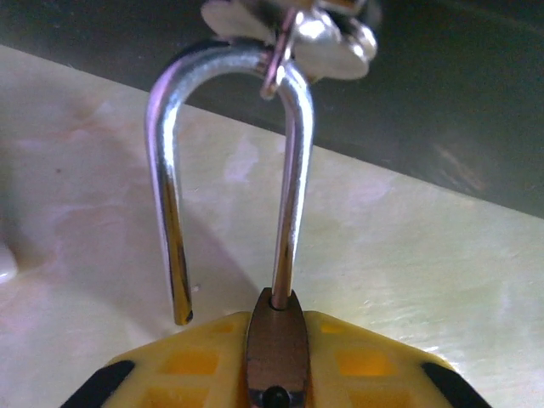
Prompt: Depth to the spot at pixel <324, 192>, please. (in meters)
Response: 0.10 meters or so.

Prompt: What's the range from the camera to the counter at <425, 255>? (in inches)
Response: Somewhere near 4 inches.

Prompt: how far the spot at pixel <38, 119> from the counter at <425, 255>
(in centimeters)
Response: I get 12 centimeters.

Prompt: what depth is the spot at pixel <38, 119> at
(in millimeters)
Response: Around 100 millimeters.

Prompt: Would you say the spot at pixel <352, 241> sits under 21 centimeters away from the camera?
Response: yes

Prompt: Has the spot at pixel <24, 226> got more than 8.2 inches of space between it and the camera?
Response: no

